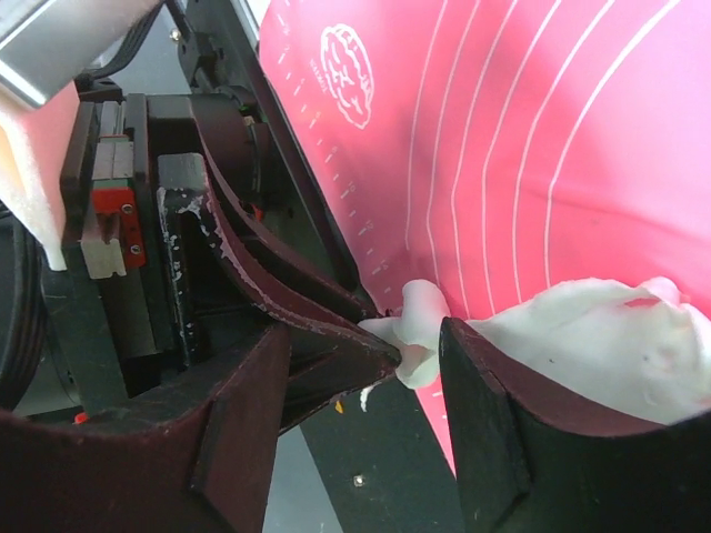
**What's the depth to the point at <589, 148> (cm)? Digits only.**
12.6

**What's the depth to the point at <660, 53> (cm)? Digits only.**
10.7

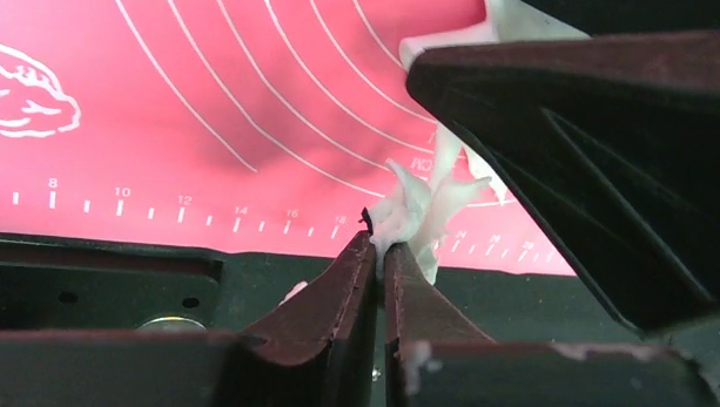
**What's the depth to the point at <227, 316> (cm)? Digits only.**
22.2

**What's the depth to the point at <351, 400> (cm)? Digits only.**
8.7

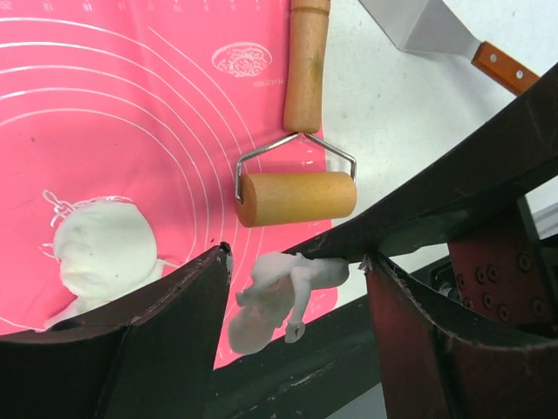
**What's the depth to the point at <37, 213> (cm)? Digits only.**
23.8

**What's the depth to the point at <496, 235> (cm)? Digits only.**
13.2

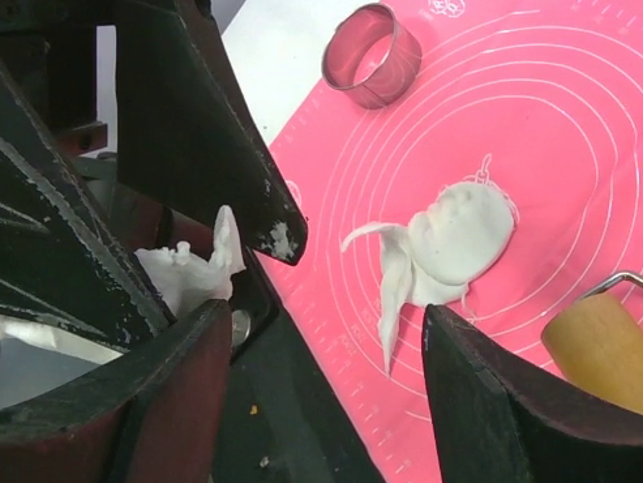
**What's the depth to the point at <534, 24> (cm)? Digits only.**
35.9

**What's the depth to the point at <442, 381> (cm)? Digits only.**
12.0

